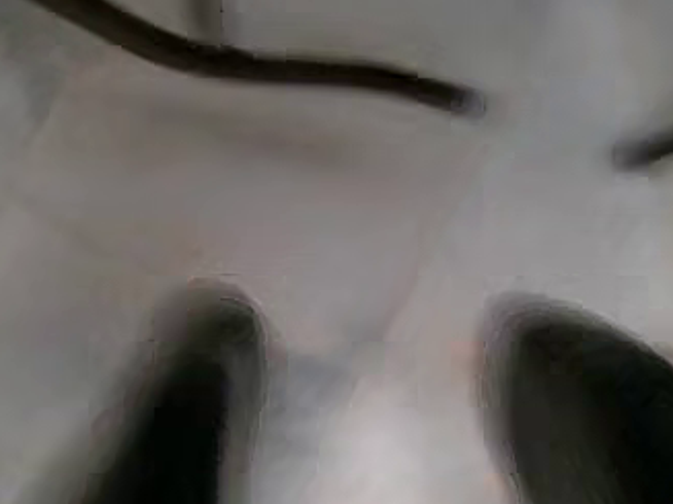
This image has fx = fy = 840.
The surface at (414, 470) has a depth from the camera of sixty-three centimetres.
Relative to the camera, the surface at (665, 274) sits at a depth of sixty-eight centimetres.
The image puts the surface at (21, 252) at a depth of sixty-four centimetres.
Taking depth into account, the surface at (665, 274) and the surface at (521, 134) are sixteen centimetres apart.
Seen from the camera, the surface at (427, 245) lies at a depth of sixty-seven centimetres.
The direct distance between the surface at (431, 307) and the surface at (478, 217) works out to eight centimetres.
